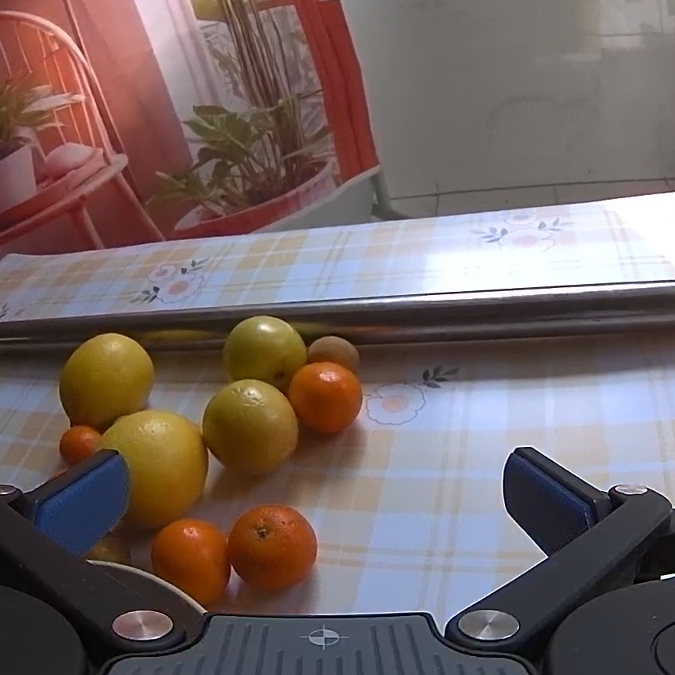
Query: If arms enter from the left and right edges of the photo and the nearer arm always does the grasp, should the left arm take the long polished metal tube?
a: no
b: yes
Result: a
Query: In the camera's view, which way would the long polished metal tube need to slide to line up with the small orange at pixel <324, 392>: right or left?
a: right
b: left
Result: b
